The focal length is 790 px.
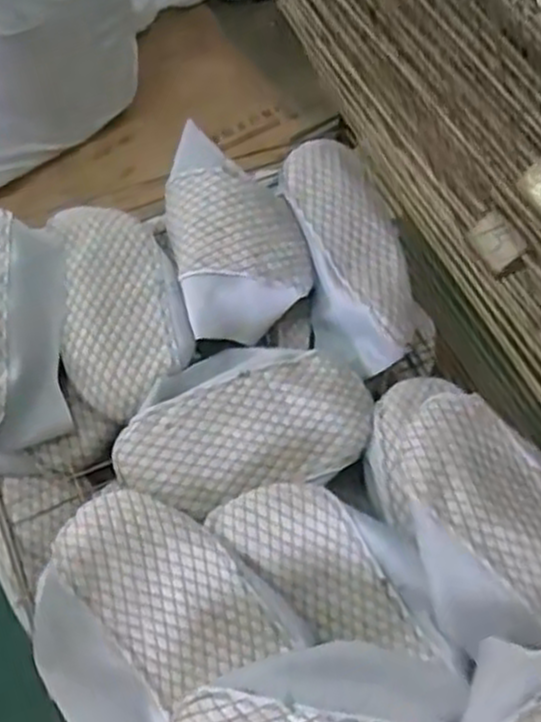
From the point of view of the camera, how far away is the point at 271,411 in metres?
0.926

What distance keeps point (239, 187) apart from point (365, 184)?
0.191 meters

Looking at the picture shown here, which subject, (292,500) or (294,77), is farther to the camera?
(294,77)

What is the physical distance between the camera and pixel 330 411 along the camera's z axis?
0.950 metres

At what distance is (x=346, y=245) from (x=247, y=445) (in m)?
0.314

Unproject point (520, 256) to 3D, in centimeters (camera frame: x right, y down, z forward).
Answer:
(12.2, -5.2, 39.8)

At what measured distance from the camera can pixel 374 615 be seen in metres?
0.882

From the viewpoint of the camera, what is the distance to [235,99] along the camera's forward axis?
6.168 feet

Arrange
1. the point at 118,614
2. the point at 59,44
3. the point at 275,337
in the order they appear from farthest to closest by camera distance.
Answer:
the point at 59,44 > the point at 275,337 > the point at 118,614

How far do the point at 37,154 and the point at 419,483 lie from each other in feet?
4.158

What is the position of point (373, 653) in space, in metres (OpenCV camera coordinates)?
(0.102, 0.294, 0.833)

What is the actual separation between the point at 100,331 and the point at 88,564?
0.291 metres

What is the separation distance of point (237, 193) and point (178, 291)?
15.3cm

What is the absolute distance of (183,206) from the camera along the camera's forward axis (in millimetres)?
1032

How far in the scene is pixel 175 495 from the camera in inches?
34.82

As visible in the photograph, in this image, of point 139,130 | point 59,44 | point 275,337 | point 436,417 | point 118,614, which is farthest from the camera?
point 139,130

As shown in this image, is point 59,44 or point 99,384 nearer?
point 99,384

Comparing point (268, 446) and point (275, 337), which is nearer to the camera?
point (268, 446)

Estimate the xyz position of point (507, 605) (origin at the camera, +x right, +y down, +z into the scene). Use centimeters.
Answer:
(23.9, 24.7, 84.6)

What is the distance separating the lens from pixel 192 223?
102.0 centimetres

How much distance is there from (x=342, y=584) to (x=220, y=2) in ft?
5.423

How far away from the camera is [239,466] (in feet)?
2.988

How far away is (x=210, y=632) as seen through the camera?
2.768 ft
